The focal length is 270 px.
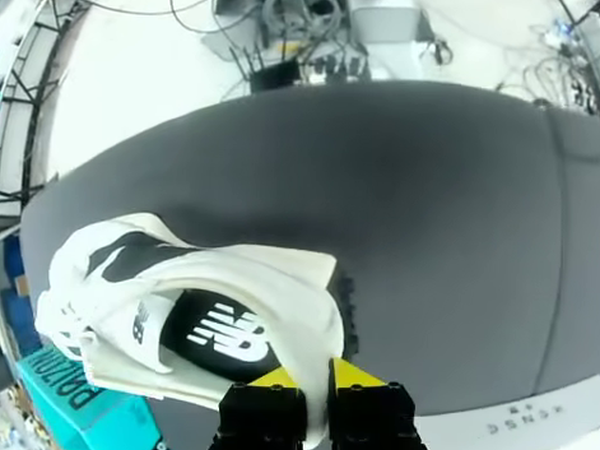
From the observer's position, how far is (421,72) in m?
0.847

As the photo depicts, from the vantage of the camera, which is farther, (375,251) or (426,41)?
(426,41)

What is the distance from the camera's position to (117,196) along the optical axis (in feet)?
1.098

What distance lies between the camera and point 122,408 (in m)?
0.294

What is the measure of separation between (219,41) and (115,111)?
40.23 inches

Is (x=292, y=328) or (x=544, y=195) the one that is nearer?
(x=292, y=328)

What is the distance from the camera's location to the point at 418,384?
238 mm

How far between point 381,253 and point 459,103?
0.581 ft

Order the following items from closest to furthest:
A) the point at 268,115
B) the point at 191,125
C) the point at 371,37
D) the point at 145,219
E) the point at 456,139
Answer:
1. the point at 145,219
2. the point at 456,139
3. the point at 268,115
4. the point at 191,125
5. the point at 371,37

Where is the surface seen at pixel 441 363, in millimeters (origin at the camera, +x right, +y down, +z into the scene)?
(151, 146, 232)

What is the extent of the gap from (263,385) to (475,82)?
126.4 centimetres

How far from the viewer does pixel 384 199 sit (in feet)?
0.802

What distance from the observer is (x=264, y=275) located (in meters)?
0.116

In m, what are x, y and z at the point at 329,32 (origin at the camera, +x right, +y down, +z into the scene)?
(0.092, -0.730, 0.820)

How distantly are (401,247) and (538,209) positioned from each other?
0.538 ft

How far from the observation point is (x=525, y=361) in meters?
0.202

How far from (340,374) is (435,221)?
193 millimetres

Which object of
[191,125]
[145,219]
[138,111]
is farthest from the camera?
[138,111]

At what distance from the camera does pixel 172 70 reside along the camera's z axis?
1178 mm

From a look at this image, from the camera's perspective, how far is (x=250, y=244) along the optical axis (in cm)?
28.0

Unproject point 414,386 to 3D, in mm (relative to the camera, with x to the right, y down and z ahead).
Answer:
(126, 177, 239)

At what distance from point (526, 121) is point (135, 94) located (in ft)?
5.803

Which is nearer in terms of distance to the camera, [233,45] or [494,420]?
[494,420]
